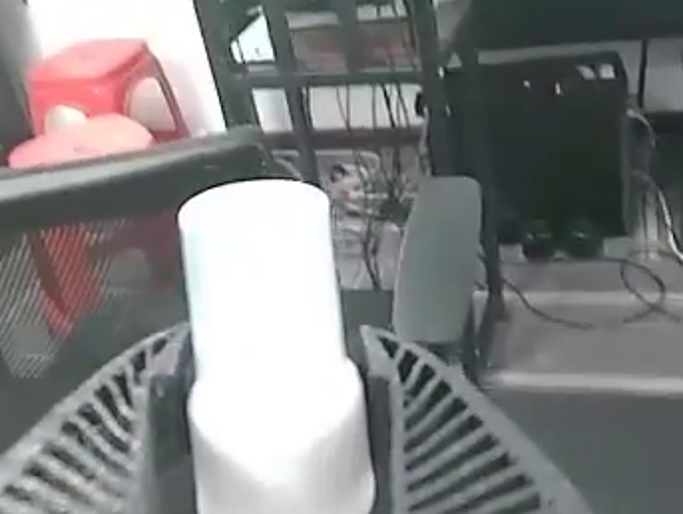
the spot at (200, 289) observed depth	11.9 centimetres
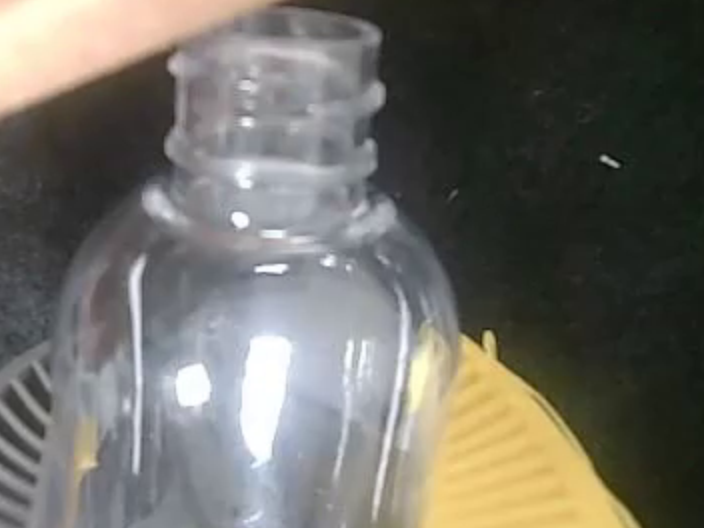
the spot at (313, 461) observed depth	11.9 centimetres
